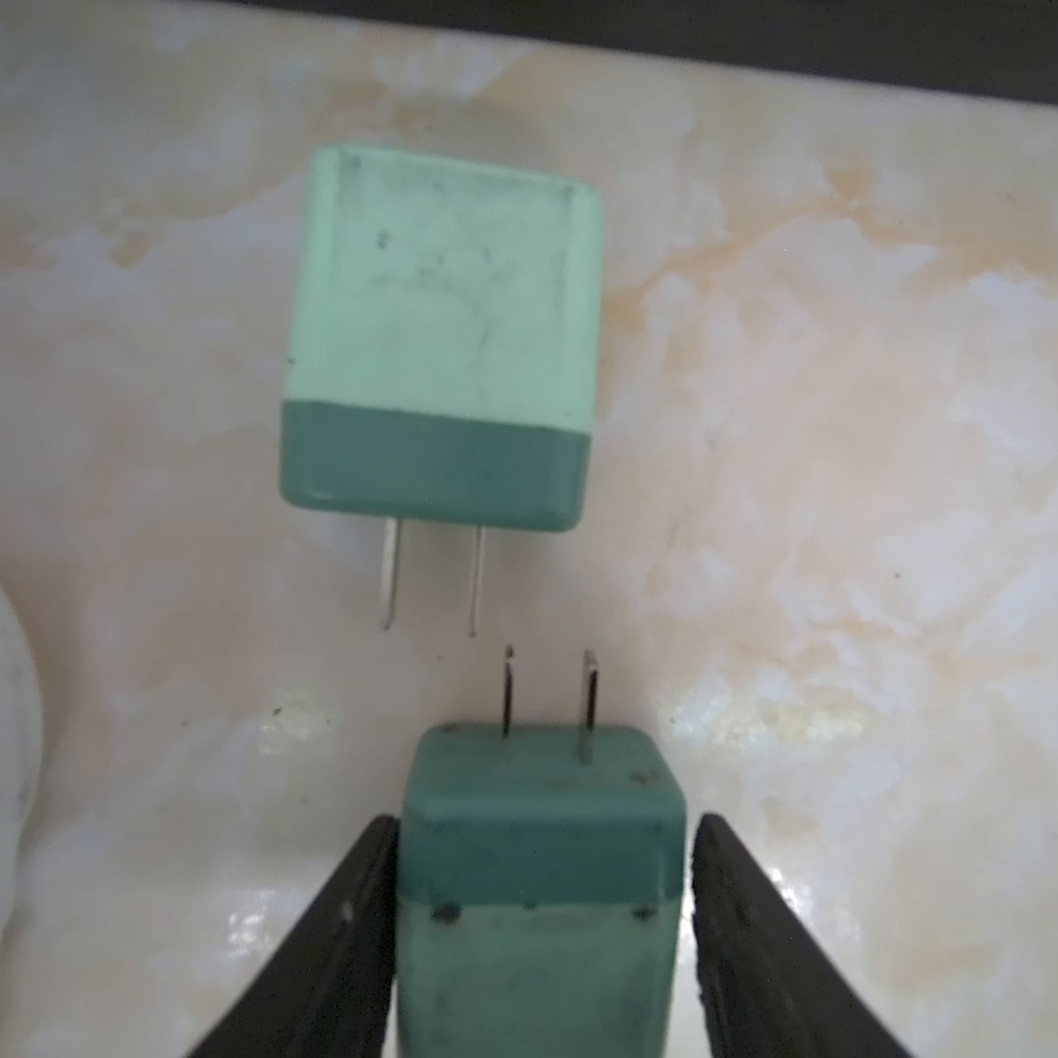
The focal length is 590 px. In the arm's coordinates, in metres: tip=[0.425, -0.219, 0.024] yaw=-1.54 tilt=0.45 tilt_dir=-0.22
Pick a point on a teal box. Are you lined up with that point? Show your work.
Teal box: at (539, 868)
Where the gripper would land: (555, 854)
Gap right in the picture ~ -0.004 m
Gap up in the picture ~ 0.006 m (as if seen from straight overhead; perspective puts the point's pixel below the landing spot)
Picture right, in the arm's axes = (cos(yaw), sin(yaw)) = (cos(-1.54), sin(-1.54)) = (0.031, -1.000)
Picture up, in the arm's axes = (-sin(yaw), cos(yaw)) = (1.000, 0.031)
Move = gap right * picture right + gap up * picture up = -0.004 * (0.031, -1.000) + 0.006 * (1.000, 0.031) = (0.006, 0.004) m
New position = tip + move = (0.425, -0.219) + (0.006, 0.004) = (0.431, -0.215) m
Length of the move = sqrt(0.006**2 + 0.004**2) = 0.007 m
Lined up (within 0.02 m)? 0.007 < 0.02, so yes
